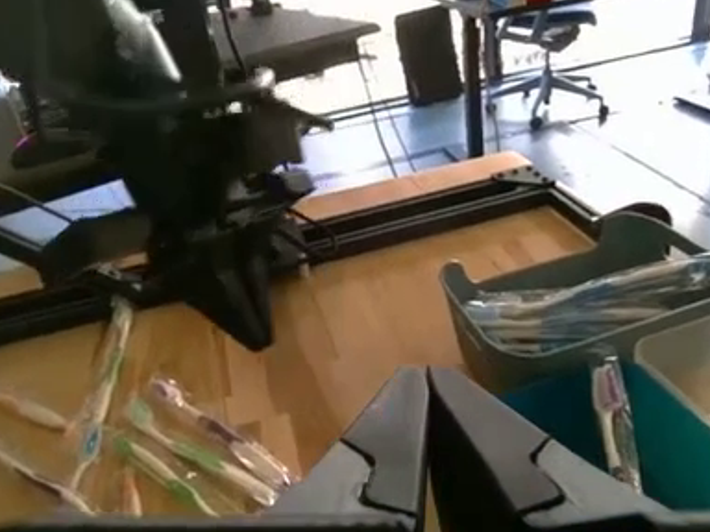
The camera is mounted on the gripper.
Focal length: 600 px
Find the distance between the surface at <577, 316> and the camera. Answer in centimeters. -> Its depth is about 47.7 centimeters.
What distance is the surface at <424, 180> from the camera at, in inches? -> Depth: 32.3 inches.
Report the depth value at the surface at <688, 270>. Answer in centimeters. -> The surface at <688, 270> sits about 44.9 centimeters away.
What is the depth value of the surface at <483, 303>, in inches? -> It's roughly 19.4 inches from the lens.
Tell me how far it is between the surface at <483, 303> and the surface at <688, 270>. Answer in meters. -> approx 0.159 meters
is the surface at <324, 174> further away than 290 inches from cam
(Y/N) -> N
